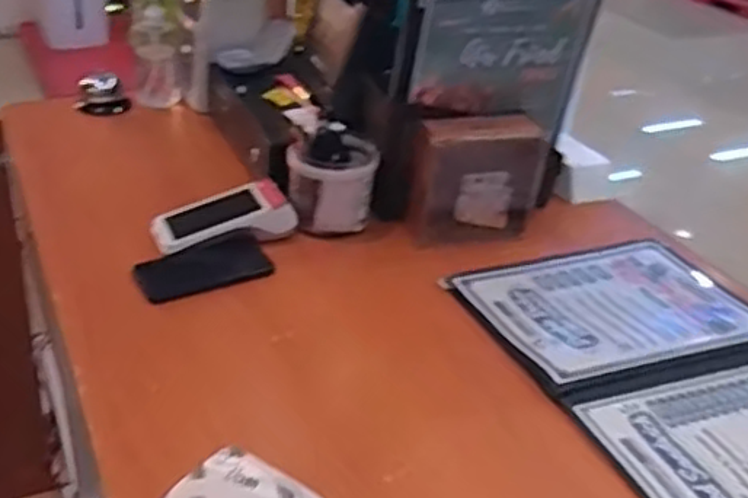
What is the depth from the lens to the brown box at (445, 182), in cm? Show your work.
Edges: (409, 177), (542, 177)
True size across the line of sight ≈ 17.3 cm
Size in the image = 542 - 409 = 133 px
Focal length ≈ 830 px
Distance from the camera = focal length * true size / size in the image = 830 * 17.3 / 133 = 108.0 cm
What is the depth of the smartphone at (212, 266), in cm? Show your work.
Edges: (135, 282), (262, 250)
True size across the line of sight ≈ 16.2 cm
Size in the image = sqrt((262 - 135)^2 + (282 - 250)^2) = 131 px
Distance from the camera = focal length * true size / size in the image = 830 * 16.2 / 131 = 102.6 cm
